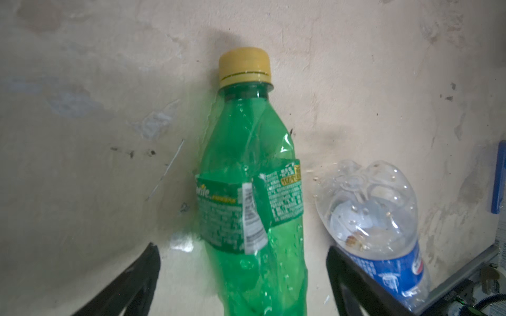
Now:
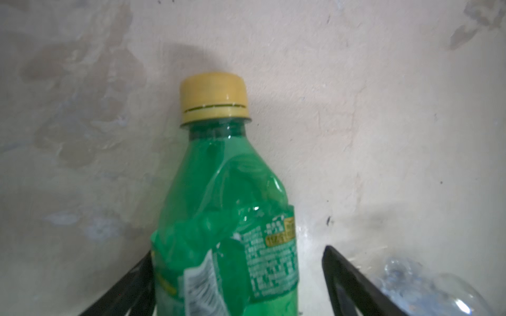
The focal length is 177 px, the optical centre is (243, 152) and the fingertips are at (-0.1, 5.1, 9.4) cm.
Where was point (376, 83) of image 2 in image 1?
[328, 16]
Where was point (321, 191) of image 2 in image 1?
[285, 104]
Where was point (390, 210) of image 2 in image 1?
[340, 131]
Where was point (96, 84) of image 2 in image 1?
out of view
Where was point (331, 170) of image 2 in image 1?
[293, 86]
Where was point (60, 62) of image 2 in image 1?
out of view
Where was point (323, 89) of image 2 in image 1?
[286, 10]
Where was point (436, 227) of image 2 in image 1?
[374, 150]
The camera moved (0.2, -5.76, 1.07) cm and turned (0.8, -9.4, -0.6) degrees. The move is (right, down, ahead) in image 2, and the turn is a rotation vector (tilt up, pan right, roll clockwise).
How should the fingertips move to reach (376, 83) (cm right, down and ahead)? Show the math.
In image 1: (328, 16)
Lens distortion: small
With the camera's turn undone = (328, 16) rotated by (-0.8, 9.4, 0.6) degrees = (368, 8)
Shift in y = 8 − 83 = -75 px
Pixels from centre = 8 − 152 = -144 px
Depth = (focal length × move down − pixels from centre × move ahead) ÷ shift = (177 × (-5.76) − (-144) × 1.07) ÷ (-75) = (-1019.52 − (-154.08)) ÷ (-75) = -865.44 ÷ (-75) = 11.5 cm
Right of the camera ≈ 8.7 cm
Down from the camera ≈ -4.2 cm
Offset = (right, down, depth) − fingertips = (8.7, -4.2, 11.5) − (-0.1, 5.1, 9.4) = (8.8, -9.3, 2.1) cm
Would closing now pinch that exact spot? no
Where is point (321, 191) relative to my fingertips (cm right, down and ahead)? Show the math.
In image 1: (285, 104)
Lens distortion: small
With the camera's turn undone = (285, 104) rotated by (-0.8, 9.4, 0.6) degrees = (318, 105)
Shift in y = 105 − 191 = -86 px
Pixels from centre = 105 − 152 = -47 px
Depth = (focal length × move down − pixels from centre × move ahead) ÷ shift = (177 × (-5.76) − (-47) × 1.07) ÷ (-86) = (-1019.52 − (-50.29)) ÷ (-86) = -969.23 ÷ (-86) = 11.3 cm
Right of the camera ≈ 5.0 cm
Down from the camera ≈ 2.3 cm
Offset = (right, down, depth) − fingertips = (5.0, 2.3, 11.3) − (-0.1, 5.1, 9.4) = (5.1, -2.8, 1.9) cm
Would closing now pinch that exact spot? no
